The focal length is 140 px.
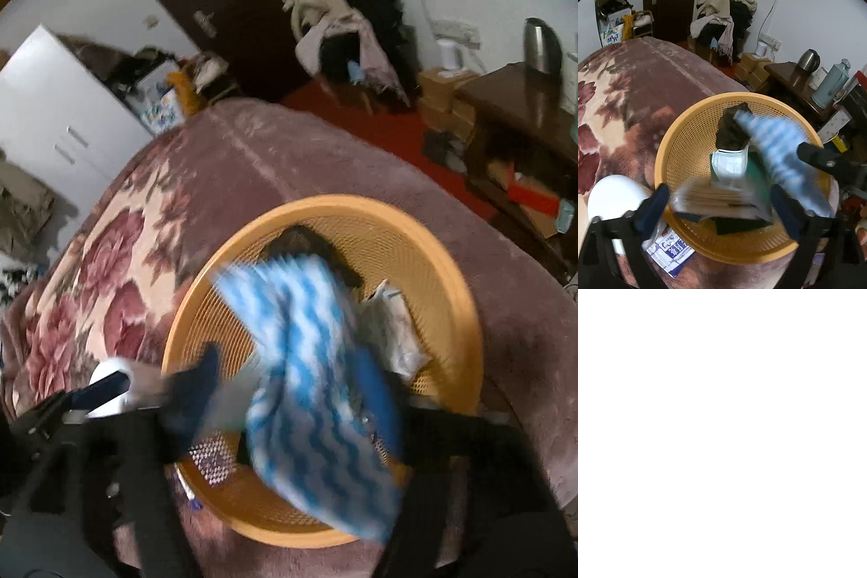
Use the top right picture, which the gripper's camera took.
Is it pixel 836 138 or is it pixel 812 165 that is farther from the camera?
pixel 836 138

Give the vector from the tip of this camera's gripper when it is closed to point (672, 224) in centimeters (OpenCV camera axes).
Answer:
(-6.1, 6.1, 1.3)

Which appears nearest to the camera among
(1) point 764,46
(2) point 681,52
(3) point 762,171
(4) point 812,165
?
(4) point 812,165

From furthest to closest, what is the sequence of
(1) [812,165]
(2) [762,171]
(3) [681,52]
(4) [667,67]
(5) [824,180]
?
1. (3) [681,52]
2. (4) [667,67]
3. (2) [762,171]
4. (5) [824,180]
5. (1) [812,165]

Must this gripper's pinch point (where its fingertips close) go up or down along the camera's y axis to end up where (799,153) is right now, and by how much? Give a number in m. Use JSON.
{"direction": "up", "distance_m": 0.031}

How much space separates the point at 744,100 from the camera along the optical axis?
24.7cm

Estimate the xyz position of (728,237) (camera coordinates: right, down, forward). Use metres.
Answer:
(0.010, 0.148, 0.182)

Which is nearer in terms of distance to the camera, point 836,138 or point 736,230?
point 736,230

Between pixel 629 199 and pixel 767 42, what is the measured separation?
157.0cm

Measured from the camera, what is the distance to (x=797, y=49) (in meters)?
0.901

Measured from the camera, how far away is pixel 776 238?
6.36 inches

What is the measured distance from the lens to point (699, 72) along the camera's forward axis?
0.425 meters

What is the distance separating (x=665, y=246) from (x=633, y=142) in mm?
236

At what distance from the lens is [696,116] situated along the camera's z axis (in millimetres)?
233

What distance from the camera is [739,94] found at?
0.794 ft

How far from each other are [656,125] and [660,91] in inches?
5.03

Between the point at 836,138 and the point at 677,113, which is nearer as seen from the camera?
the point at 677,113

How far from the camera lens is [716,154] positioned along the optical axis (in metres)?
0.252

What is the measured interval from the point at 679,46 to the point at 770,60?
996 millimetres

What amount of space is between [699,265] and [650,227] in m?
0.209

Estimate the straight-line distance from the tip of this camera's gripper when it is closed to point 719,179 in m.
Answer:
0.093

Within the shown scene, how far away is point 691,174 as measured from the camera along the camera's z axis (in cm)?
24.5

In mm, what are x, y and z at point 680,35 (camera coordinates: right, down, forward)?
(-663, -1764, 1618)

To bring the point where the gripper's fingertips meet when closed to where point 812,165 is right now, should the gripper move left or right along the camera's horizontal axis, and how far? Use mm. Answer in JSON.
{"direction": "right", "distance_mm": 79}

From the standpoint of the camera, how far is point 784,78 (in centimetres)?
74.0

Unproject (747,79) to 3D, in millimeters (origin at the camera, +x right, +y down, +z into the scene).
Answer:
(257, -672, 1294)

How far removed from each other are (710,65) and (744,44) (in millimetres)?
1206
